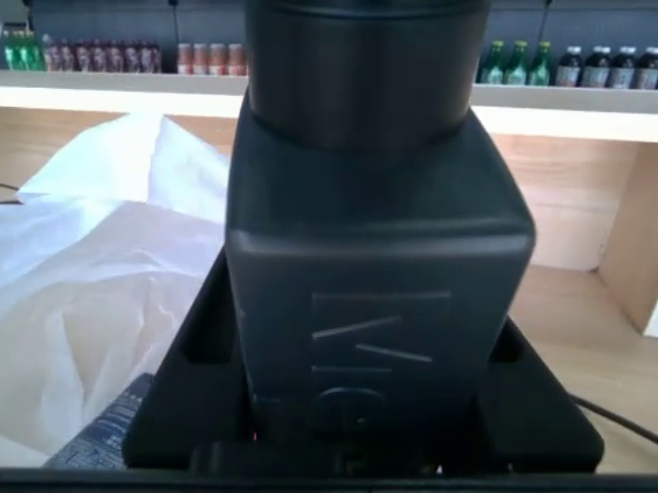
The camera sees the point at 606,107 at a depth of 33.6 cm.
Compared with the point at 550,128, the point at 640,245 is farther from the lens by 5.2 cm.
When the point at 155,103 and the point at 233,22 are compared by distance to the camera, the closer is the point at 155,103.
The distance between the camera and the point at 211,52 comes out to 172.6 cm.
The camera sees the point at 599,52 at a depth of 158.8 cm.
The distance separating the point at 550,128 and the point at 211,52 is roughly 166.5 cm.
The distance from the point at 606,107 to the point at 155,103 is 35.1 cm.
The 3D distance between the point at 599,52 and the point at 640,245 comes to 153.2 cm.
